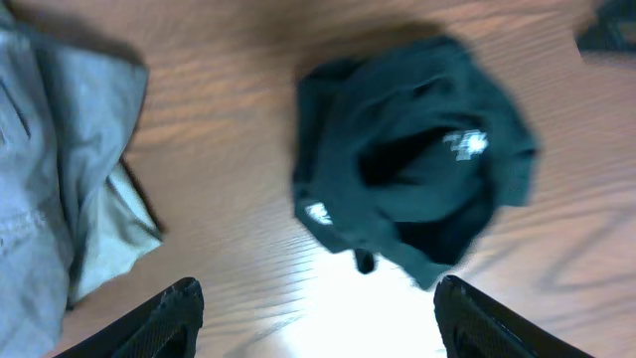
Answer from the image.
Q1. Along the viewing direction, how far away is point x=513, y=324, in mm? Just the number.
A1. 65

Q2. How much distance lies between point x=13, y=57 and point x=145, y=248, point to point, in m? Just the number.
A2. 0.154

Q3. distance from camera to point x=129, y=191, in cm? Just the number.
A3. 27.1

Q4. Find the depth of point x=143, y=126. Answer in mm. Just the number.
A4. 280

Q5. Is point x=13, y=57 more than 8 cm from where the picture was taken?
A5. yes

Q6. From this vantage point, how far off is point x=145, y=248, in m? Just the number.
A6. 0.265

